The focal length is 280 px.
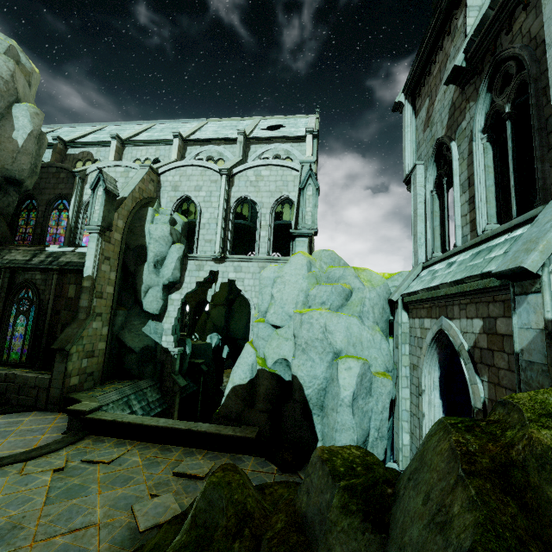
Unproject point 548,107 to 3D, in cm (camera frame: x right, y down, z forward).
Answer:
(528, -326, 534)

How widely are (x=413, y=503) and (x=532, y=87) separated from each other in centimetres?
770

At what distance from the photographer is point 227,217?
19875 mm

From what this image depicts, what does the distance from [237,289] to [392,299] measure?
2483 cm

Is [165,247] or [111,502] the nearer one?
[111,502]

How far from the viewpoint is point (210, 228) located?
19922mm

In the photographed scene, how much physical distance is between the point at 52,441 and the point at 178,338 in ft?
31.6

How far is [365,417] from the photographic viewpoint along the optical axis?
30.3 ft

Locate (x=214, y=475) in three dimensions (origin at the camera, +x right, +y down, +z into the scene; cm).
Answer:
(-113, 367, 507)

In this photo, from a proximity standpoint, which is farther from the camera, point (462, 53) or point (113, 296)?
point (113, 296)

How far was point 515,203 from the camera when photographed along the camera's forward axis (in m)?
6.25

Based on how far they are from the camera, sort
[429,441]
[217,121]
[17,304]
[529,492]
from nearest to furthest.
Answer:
[529,492] < [429,441] < [17,304] < [217,121]

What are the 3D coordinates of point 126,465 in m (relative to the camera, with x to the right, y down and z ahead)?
(-4.99, 6.32, 9.21)

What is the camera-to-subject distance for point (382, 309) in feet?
36.1

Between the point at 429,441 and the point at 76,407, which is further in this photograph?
the point at 76,407

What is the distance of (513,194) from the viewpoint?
6297 millimetres

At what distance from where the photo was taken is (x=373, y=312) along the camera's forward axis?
10.8 m

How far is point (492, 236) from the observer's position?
21.6ft

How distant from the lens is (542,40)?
5547 millimetres

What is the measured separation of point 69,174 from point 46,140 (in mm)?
2611

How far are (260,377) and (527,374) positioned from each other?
367 inches

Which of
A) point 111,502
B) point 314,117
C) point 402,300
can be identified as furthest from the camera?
point 314,117

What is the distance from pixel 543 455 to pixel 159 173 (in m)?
23.7
